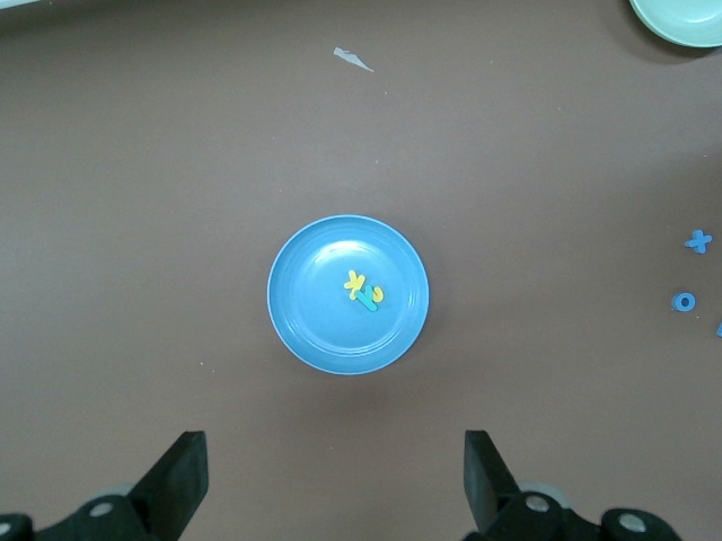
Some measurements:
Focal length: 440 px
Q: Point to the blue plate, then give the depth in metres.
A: (316, 320), 0.55 m
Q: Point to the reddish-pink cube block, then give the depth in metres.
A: I can't tell, because I don't see any reddish-pink cube block.
